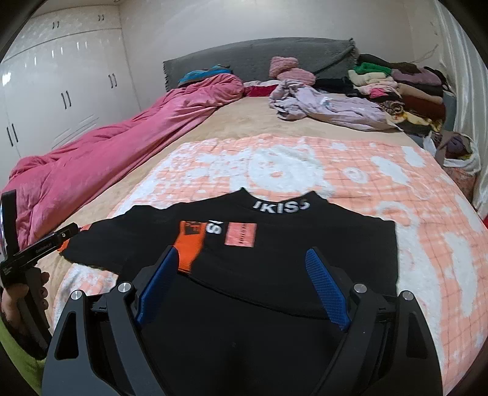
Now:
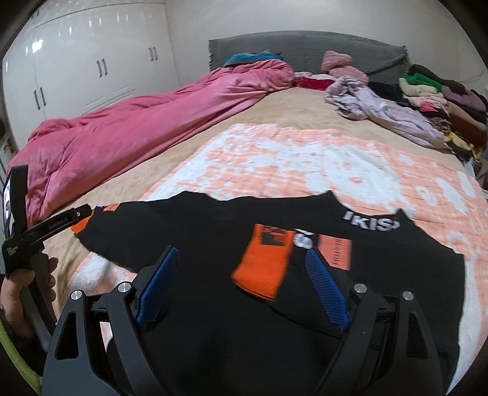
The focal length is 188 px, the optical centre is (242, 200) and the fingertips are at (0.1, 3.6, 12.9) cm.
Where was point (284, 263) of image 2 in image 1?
[199, 246]
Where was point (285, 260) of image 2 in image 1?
[200, 244]
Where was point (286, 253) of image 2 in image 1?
[200, 238]
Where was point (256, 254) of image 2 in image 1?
[182, 243]
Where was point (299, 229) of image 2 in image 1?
[212, 220]
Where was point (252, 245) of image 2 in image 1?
[179, 237]
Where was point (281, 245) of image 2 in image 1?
[198, 234]
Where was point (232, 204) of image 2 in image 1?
[168, 210]
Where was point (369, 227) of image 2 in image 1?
[276, 211]
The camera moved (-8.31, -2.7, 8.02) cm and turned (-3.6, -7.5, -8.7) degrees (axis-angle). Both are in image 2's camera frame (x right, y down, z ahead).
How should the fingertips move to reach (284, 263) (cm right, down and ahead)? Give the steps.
Same point in image 1: (199, 246)
Lens distortion: too large to triangulate
Depth by eye ≈ 19.8 cm
Right of the camera ≈ 4.7 cm
Down from the camera ≈ 7.2 cm
Offset = (right, down, depth) - fingertips = (4.7, 7.2, 19.8) - (0.1, 3.6, 12.9) = (4.6, 3.6, 6.9) cm
If I closed now, would that point be between the fingertips? no
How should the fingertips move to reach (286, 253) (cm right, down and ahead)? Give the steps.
Same point in image 1: (200, 238)
Lens distortion: small
Corrected for the turn = (200, 238) rotated by (3.6, 7.5, 8.7) degrees = (221, 220)
Disparity in x = 221 - 286 = -65 px
Pixels from centre = 221 - 242 = -21 px
Depth = (focal length * move right - pixels from centre * move ahead) / disparity = (188 * (-8.31) - (-21) * 8.02) / (-65) = (-1562.28 - (-168.42)) / (-65) = -1393.86 / (-65) = 21.4 cm
Right of the camera ≈ 5.2 cm
Down from the camera ≈ 6.4 cm
Offset = (right, down, depth) - fingertips = (5.2, 6.4, 21.4) - (0.1, 3.6, 12.9) = (5.1, 2.8, 8.5) cm
If I closed now, would that point be between the fingertips? no
